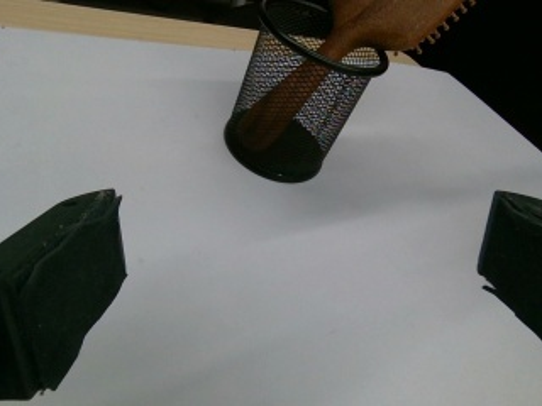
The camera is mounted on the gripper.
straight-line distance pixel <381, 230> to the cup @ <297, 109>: 11.3 cm
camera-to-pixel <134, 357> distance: 16.2 cm
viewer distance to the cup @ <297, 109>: 23.4 cm
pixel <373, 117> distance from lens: 39.5 cm
